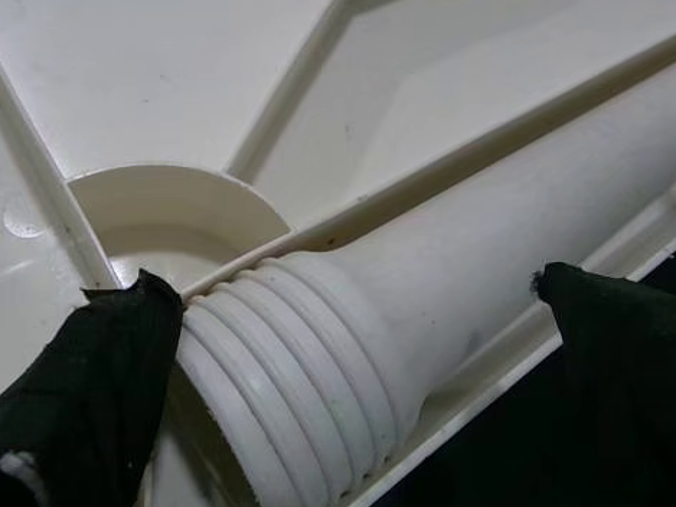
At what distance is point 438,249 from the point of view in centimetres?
12.1

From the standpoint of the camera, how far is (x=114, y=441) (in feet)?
0.241

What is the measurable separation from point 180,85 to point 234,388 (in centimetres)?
11.2

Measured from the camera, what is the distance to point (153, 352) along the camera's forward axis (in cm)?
8.6

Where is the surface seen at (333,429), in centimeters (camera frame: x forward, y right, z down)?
(9.7, -0.1, 2.8)

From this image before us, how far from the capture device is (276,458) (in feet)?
0.302

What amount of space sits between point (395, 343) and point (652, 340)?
0.145 feet

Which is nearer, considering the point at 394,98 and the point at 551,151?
the point at 551,151

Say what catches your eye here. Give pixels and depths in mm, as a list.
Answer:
- loose white plastic leg (436,324): 114 mm

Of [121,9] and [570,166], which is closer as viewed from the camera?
[570,166]

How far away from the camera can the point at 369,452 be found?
10.2 centimetres

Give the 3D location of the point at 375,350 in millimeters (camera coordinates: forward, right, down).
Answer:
(103, 6, 17)

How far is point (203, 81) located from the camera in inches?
6.93

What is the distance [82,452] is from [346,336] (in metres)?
0.047

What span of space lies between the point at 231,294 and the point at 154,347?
0.020m

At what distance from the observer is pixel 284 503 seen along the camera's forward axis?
0.092 meters

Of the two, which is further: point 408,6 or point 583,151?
point 408,6

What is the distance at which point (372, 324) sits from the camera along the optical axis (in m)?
0.105
